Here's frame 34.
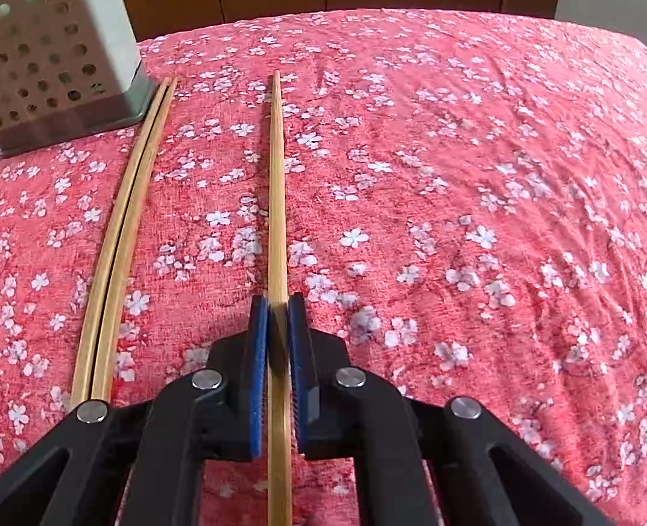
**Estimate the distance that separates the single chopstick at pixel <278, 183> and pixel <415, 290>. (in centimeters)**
7.5 centimeters

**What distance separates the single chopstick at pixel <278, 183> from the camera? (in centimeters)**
16.2 centimeters

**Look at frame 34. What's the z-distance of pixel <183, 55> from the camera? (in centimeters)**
24.3 centimeters

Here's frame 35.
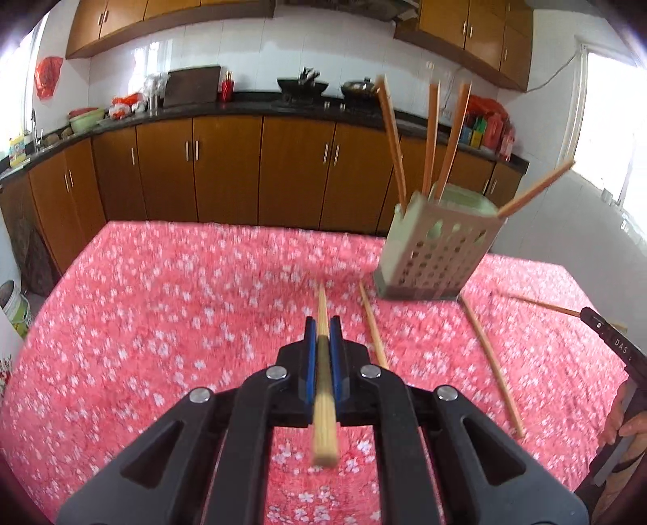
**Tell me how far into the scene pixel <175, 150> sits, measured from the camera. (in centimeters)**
107.5 centimeters

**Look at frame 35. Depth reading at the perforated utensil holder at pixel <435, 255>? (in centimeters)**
26.5 centimeters

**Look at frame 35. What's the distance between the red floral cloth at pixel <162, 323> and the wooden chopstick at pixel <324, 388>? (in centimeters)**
22.3 centimeters

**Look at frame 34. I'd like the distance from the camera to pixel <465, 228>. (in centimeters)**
15.0 centimeters

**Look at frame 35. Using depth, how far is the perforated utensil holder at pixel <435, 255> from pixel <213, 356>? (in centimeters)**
25.9 centimeters

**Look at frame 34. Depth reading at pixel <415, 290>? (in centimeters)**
13.7 centimeters

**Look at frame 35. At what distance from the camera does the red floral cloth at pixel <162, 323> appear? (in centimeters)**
22.0 centimeters

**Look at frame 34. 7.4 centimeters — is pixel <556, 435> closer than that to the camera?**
no

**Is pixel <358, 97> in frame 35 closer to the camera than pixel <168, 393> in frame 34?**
no

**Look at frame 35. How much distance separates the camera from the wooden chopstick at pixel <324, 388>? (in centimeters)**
7.9 centimeters

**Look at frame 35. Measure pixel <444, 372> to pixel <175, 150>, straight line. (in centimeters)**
145.4 centimeters

